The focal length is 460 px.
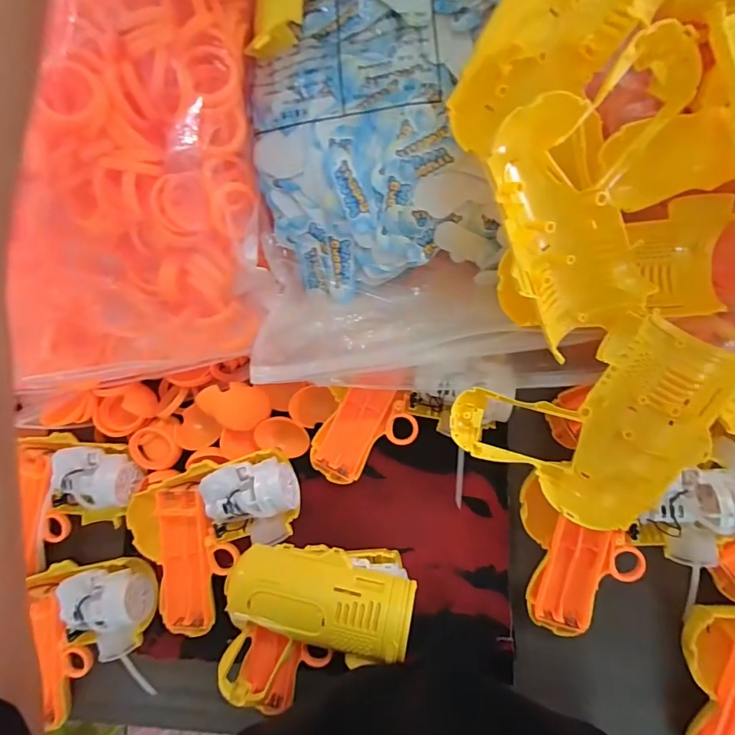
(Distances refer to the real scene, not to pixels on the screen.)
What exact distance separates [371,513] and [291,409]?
0.10 meters

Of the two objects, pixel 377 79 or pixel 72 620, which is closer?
pixel 377 79

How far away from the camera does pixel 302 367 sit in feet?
1.01

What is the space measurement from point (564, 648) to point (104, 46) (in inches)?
19.46

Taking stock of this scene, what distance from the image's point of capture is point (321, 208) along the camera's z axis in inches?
11.62

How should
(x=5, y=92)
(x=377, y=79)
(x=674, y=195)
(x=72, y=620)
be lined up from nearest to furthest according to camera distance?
(x=5, y=92) < (x=674, y=195) < (x=377, y=79) < (x=72, y=620)

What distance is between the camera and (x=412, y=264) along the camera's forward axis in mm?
302

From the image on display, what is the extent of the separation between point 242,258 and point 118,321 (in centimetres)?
11.1

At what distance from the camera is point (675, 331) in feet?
0.90

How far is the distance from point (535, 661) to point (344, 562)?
0.16m

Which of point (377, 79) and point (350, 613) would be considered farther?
point (350, 613)

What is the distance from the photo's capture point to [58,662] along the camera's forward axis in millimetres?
375

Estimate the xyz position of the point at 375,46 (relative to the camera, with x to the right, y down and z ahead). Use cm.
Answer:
(0.5, -19.1, 27.5)

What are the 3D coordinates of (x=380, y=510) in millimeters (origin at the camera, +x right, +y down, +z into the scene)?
(11, 113, 362)

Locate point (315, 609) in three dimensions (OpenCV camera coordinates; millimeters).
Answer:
(-35, 161, 307)

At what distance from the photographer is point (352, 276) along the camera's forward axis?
1.013 feet

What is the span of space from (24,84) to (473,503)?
34.6 cm

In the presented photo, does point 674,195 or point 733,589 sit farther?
point 733,589

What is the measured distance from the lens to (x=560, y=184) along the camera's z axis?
9.76 inches

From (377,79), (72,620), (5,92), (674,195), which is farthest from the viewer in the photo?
(72,620)

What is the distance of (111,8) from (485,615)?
46.2cm

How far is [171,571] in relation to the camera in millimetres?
363

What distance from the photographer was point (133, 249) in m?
0.32
